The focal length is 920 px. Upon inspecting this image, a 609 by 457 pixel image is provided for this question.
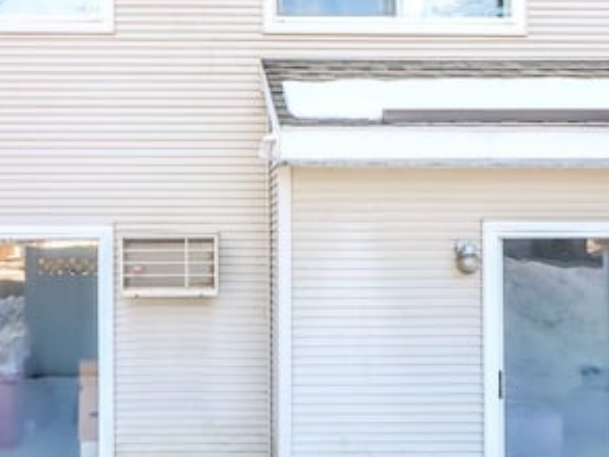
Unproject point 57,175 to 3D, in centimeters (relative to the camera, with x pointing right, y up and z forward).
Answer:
(-177, 38, 653)

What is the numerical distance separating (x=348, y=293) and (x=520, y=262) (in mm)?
1156

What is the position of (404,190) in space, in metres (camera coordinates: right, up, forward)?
(0.64, 0.25, 5.92)

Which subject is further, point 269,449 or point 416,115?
point 269,449

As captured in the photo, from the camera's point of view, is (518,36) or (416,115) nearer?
(416,115)

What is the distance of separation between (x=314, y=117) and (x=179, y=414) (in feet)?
7.99

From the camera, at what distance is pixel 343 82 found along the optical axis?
628 cm

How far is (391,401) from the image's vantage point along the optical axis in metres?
5.96

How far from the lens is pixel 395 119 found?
5.54 m

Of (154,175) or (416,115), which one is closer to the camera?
(416,115)

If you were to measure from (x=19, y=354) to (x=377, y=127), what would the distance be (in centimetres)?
307

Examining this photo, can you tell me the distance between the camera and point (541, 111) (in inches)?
224

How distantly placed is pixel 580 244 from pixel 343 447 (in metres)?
2.02

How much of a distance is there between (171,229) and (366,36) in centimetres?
203

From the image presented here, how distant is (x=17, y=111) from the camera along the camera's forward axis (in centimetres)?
652

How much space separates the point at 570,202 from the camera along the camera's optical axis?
5994 millimetres

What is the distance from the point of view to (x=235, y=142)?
21.7ft

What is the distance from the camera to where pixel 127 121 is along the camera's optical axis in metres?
6.56

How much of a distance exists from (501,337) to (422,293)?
0.59 m

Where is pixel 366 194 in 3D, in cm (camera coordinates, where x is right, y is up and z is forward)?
(40, 22, 590)

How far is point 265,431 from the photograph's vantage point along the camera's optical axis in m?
6.64
